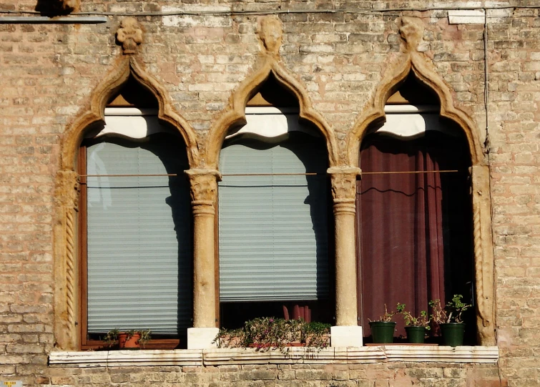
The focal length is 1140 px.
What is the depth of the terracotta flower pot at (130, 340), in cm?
1205.5
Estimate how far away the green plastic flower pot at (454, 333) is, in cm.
1181.2
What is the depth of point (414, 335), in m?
11.95
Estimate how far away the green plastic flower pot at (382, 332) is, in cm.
1193.8
